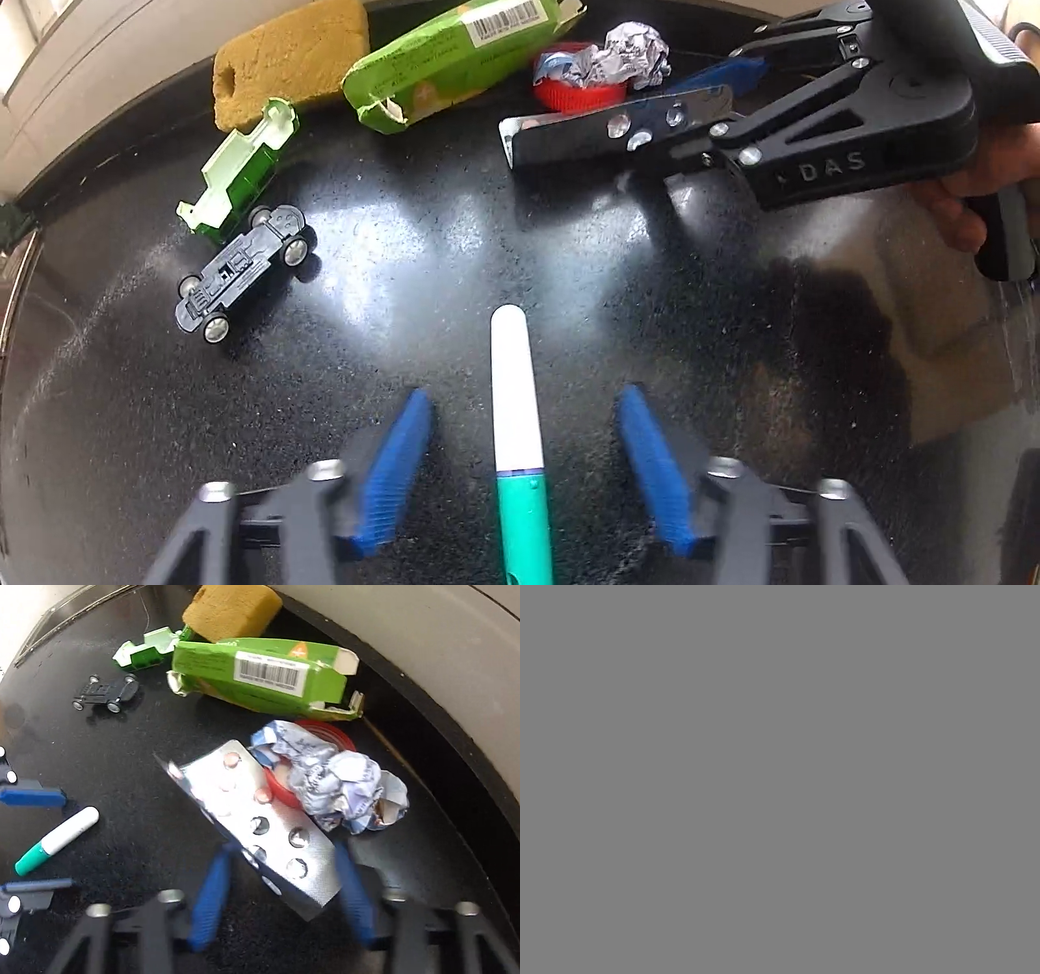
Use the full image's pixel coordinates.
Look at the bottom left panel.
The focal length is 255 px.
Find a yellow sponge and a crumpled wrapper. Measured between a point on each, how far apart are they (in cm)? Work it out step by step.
Yellow sponge: pixel (232, 613), depth ≈ 17.0 cm
Crumpled wrapper: pixel (335, 783), depth ≈ 10.1 cm
Offset in the image plane ≈ 15.3 cm
Depth offset = 17.0 − 10.1 = 6.9 cm
Straight-line distance = √(offset in the image plane² + depth offset²) = √(15.3² + 6.9²) = 16.8 cm
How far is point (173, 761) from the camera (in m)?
0.15
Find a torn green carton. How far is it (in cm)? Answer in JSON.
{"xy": [264, 675], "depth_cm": 12.1}
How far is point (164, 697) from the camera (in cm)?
17.9
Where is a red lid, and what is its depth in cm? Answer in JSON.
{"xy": [323, 733], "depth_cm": 13.6}
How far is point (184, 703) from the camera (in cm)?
17.4
